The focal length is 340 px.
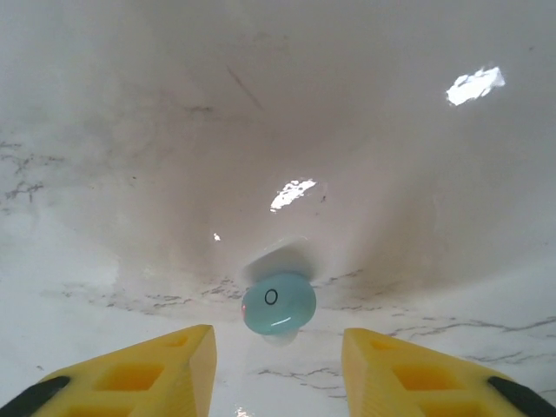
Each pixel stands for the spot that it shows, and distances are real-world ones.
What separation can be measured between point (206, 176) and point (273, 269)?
0.110 ft

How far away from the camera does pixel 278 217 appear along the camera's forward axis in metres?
0.09

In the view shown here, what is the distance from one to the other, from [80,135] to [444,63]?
0.08 m

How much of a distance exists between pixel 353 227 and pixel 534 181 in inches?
1.56

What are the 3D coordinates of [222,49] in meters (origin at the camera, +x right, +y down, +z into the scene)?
(-0.011, -0.030, 0.064)

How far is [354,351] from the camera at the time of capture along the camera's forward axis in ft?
0.26

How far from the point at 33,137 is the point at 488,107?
100 millimetres

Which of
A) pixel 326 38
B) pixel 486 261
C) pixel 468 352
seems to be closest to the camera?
pixel 326 38

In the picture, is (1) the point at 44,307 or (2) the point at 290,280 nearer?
(2) the point at 290,280

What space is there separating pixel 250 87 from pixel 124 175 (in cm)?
4.0

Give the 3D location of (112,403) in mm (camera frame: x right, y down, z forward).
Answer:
(-28, 33, 57)

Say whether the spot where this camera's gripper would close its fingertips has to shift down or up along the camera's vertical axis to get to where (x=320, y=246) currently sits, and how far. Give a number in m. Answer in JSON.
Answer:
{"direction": "up", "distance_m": 0.026}

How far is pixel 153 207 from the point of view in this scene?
0.09 metres

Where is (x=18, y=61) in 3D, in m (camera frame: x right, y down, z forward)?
(-0.054, -0.031, 0.070)

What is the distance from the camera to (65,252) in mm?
104

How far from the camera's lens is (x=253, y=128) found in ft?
0.24

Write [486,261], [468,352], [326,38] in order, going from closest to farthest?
[326,38] < [486,261] < [468,352]

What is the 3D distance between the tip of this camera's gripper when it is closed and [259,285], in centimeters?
1.6

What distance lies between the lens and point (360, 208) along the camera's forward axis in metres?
0.08

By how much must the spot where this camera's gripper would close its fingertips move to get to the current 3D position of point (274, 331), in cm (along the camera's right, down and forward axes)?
(-0.2, -0.2, -0.2)

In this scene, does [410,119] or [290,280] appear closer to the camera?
[410,119]

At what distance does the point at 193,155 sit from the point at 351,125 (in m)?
0.04

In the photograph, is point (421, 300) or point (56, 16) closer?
point (56, 16)

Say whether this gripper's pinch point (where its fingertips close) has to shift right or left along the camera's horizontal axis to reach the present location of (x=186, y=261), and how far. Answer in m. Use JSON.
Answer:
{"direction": "left", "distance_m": 0.028}

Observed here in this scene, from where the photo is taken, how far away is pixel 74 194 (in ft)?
0.29

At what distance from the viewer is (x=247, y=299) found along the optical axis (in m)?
0.10

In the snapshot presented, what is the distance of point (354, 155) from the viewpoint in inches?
2.88
